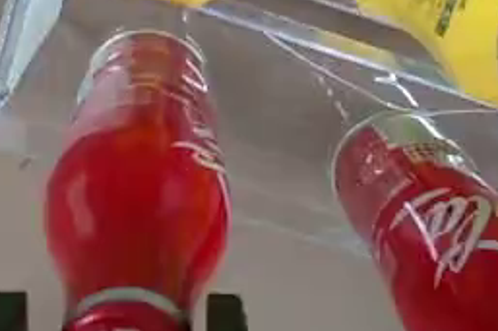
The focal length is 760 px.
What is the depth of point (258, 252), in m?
0.544
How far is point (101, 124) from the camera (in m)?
0.200
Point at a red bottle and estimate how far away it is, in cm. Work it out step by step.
Location: (138, 175)
Opposite edges: (51, 250), (223, 250)
Size in the image = 223 - 51 = 172 px
Physical size ≈ 4.1 cm
Depth = focal length * physical size / size in the image = 760 * 4.1 / 172 = 18.1 cm
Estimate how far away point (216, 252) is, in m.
0.180
